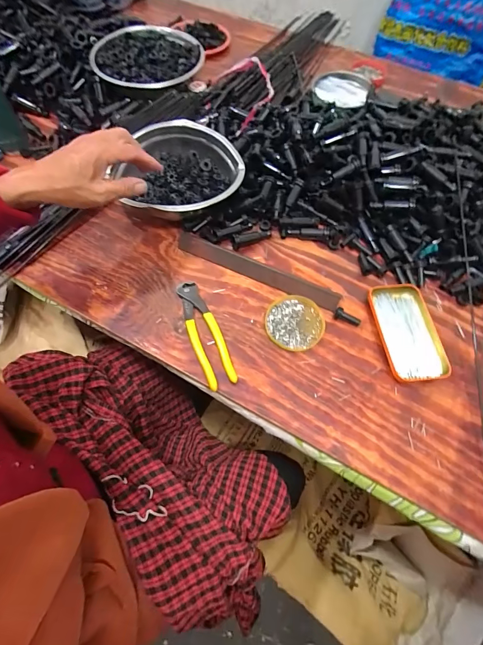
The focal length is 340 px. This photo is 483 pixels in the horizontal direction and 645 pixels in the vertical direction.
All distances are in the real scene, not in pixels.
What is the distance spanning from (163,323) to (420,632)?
1001 millimetres

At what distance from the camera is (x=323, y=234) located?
55.1cm

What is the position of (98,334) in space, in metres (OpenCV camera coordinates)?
(-0.360, 0.030, 0.842)

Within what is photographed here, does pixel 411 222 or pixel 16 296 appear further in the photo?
pixel 16 296

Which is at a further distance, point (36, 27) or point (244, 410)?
point (36, 27)

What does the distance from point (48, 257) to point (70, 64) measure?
0.495 metres

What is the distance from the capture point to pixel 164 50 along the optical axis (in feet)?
2.495

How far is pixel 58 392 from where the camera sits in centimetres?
56.1

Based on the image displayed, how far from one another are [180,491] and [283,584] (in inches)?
27.05

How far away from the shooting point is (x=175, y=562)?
0.466 meters

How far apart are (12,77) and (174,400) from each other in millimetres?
773

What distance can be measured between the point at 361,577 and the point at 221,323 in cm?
90.7

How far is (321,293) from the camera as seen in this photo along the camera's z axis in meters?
0.512

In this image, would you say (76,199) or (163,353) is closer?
(76,199)

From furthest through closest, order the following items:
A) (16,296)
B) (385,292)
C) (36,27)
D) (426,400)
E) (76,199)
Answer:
(16,296) → (36,27) → (385,292) → (426,400) → (76,199)

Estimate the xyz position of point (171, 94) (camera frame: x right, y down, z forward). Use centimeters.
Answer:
(-14.3, -46.7, 68.8)

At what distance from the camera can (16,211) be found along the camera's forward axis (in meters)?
0.381

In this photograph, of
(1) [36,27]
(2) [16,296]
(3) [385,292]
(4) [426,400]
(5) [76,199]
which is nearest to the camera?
(5) [76,199]

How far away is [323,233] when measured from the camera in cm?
55.1

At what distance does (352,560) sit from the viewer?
3.128ft

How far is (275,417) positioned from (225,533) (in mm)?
226

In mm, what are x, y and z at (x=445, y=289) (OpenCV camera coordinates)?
(314, -51, 515)

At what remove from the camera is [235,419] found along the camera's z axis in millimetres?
1145
